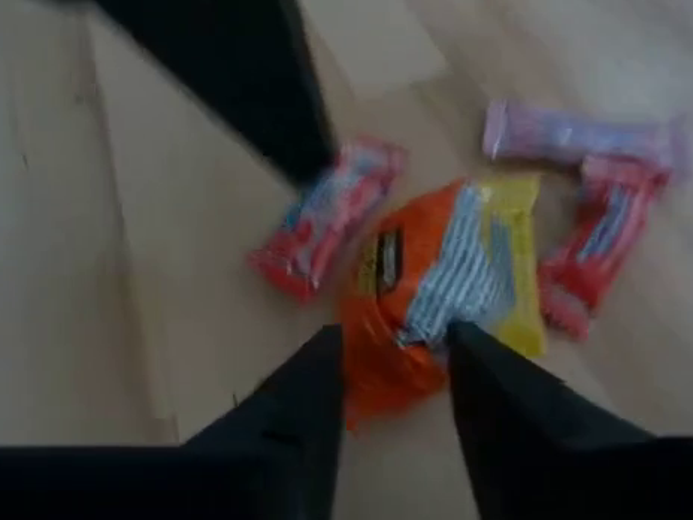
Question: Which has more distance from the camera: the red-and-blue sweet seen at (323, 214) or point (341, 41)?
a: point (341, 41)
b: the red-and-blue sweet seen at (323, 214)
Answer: a

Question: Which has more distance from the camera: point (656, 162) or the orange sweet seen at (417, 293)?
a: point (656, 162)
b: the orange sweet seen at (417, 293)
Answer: a

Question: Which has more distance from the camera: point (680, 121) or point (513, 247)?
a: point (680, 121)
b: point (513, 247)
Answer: a

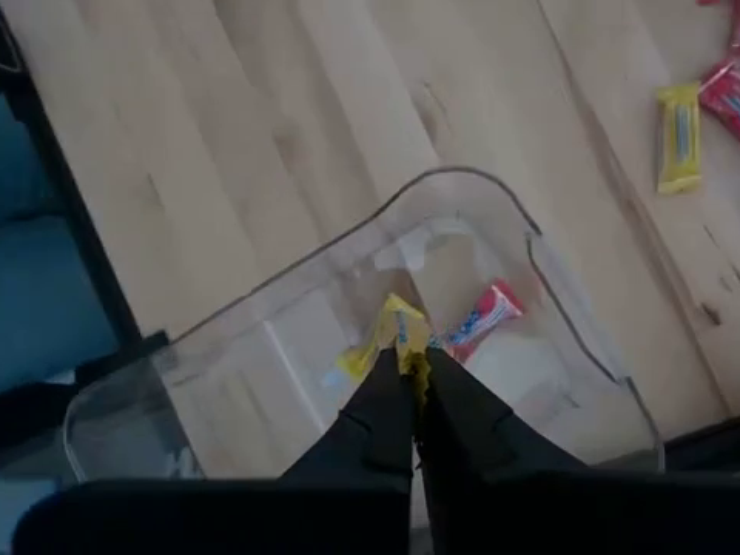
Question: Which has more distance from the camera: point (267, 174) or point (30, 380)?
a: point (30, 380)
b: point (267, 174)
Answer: a

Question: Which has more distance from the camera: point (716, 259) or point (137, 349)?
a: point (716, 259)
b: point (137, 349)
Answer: b

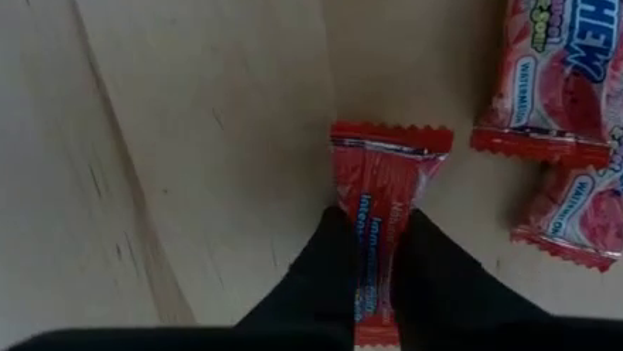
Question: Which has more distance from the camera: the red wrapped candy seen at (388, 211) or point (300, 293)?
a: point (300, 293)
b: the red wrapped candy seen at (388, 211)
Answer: b

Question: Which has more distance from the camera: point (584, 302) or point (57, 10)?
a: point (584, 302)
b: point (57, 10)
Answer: a

